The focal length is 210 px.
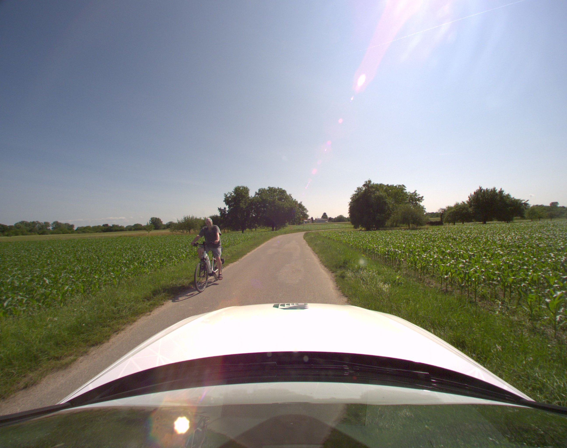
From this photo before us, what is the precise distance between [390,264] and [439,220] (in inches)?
2278

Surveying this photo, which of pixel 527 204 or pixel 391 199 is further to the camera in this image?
pixel 527 204

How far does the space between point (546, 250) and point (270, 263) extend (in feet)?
39.9

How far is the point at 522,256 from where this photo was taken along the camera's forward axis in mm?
8212

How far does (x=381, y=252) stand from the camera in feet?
29.3

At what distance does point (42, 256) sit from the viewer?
769 inches

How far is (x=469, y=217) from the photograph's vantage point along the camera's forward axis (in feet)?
166

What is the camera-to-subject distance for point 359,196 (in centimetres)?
4356

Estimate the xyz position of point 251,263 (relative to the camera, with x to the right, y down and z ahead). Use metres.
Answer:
(-1.48, 1.65, 8.77)

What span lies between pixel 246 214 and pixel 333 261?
50970 millimetres

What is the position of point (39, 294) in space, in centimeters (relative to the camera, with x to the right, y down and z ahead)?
(-713, 203, 609)

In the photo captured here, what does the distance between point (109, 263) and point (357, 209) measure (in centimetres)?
3930

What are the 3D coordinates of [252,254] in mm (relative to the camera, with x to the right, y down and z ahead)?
(-1863, 1708, 11420)

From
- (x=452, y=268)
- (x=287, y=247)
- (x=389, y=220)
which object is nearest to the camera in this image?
(x=452, y=268)

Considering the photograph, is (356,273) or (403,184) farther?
(403,184)

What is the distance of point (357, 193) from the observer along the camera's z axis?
45.1 metres

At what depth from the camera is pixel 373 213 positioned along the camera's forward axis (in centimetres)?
4037

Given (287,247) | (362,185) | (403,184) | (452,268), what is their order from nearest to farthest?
1. (452,268)
2. (287,247)
3. (362,185)
4. (403,184)

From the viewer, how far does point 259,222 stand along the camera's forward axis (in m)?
55.6

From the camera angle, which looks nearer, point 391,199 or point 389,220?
point 389,220

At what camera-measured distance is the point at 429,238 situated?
16108mm

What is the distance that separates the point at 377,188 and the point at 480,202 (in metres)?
31.3

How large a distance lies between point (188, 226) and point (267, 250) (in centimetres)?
5252
